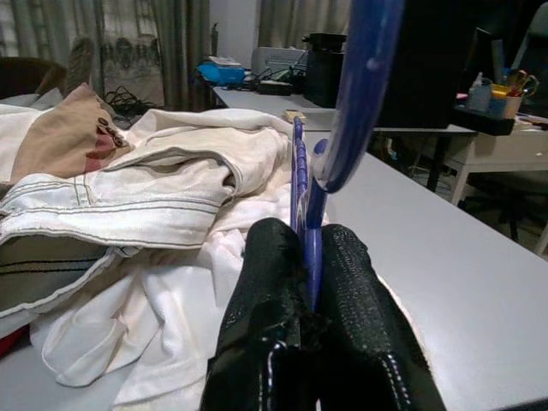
what is distance of pixel x=160, y=350 to the camera
Reply in plain English.
The camera is 20.1 centimeters from pixel x=160, y=350.
What depth does the camera see pixel x=454, y=128 at? Reply in plain English.
94.7 centimeters.
Guess how far pixel x=26, y=222 is from the lens. Reply in plain English.
Roughly 18.3 centimeters from the viewpoint.
